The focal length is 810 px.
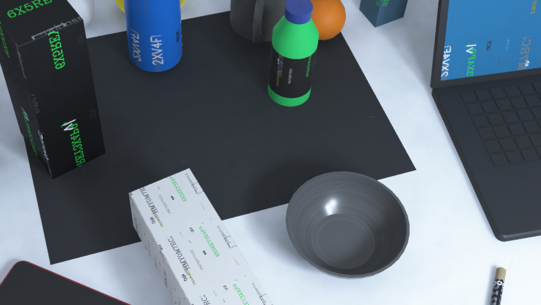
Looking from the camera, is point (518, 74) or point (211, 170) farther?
point (518, 74)

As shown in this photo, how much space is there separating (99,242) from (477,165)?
0.426 metres

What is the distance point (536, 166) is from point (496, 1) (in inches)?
7.67

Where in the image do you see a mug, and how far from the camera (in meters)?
[256,18], 0.955 meters

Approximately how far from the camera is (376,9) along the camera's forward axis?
103.3cm

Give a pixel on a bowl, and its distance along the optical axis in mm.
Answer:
(347,225), 864 mm

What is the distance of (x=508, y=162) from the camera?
91.8cm

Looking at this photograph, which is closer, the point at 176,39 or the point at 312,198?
the point at 312,198

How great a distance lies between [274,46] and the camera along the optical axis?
2.964 ft

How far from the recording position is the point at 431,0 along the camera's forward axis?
109.2cm

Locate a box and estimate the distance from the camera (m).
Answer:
[51, 81], 0.773 m

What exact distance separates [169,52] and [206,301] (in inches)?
13.48

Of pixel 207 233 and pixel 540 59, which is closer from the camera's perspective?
pixel 207 233

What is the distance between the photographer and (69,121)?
83.0 cm

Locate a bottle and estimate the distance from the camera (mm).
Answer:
(293, 54), 894 mm

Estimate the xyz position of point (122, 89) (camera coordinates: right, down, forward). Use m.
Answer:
(-0.176, -0.075, 0.964)

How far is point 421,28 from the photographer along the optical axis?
1059 mm

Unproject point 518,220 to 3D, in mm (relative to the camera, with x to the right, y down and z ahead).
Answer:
(267, 73, 871)

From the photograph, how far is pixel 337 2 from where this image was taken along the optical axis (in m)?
1.002

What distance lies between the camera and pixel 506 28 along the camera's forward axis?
3.144 feet

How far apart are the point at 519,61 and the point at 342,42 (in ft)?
0.721
